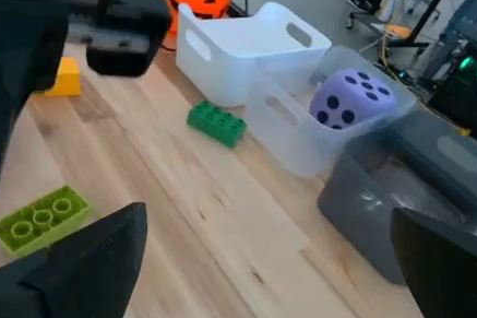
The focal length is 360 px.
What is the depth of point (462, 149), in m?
0.43
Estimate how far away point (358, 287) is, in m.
0.33
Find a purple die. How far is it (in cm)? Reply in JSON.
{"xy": [354, 97], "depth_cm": 41.5}
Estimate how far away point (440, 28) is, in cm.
325.5
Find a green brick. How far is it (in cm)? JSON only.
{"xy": [213, 120], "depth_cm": 41.1}
